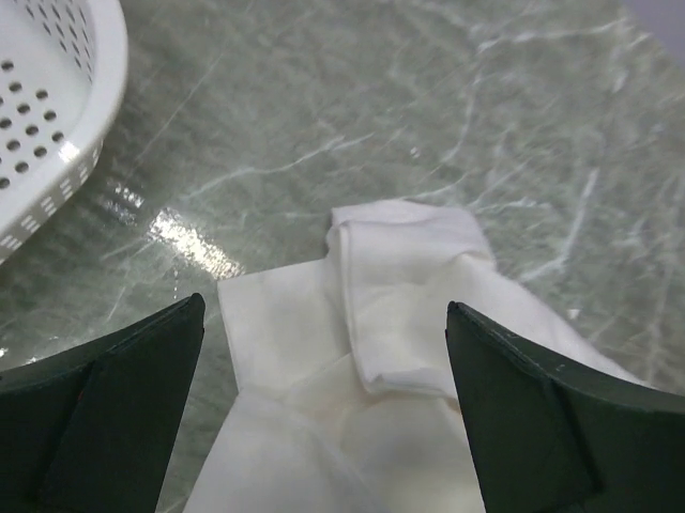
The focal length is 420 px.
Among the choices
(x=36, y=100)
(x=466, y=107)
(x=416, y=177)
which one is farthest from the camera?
(x=466, y=107)

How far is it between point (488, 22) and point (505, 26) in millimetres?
17

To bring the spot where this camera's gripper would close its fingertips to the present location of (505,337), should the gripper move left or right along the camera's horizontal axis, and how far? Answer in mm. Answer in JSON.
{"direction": "right", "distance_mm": 48}

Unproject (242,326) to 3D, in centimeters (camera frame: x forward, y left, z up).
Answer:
(24.5, 5.8, -3.9)

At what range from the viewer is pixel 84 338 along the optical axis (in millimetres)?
219

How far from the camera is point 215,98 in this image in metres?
0.26

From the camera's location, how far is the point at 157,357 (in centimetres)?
11.2

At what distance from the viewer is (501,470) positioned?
3.85 inches

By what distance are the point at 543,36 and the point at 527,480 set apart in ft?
1.25

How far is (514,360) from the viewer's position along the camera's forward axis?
9.1 centimetres

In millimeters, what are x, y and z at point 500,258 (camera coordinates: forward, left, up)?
(309, -118, 1)

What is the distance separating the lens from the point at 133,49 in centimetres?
24.5

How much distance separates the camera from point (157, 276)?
23.4cm

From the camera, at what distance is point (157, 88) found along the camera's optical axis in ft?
0.81

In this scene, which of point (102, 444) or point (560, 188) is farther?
point (560, 188)

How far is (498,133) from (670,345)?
23.7cm

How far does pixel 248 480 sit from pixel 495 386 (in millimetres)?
184

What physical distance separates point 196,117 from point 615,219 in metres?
0.34

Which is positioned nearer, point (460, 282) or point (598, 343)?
point (460, 282)

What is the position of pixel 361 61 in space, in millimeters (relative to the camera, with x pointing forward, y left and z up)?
(293, -14, 139)

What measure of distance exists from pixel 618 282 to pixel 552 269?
0.07 meters

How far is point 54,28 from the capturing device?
0.21 m

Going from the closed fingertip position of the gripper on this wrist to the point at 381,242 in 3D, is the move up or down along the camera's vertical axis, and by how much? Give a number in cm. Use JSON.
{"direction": "up", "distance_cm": 2.6}

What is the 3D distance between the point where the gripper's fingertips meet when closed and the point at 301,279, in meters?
0.11

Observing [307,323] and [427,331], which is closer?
[427,331]

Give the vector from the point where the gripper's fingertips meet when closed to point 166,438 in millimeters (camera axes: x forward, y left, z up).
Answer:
(-31, 44, -34)

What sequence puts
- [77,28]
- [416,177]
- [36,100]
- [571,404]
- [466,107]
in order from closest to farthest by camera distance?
[571,404] < [77,28] < [36,100] < [416,177] < [466,107]
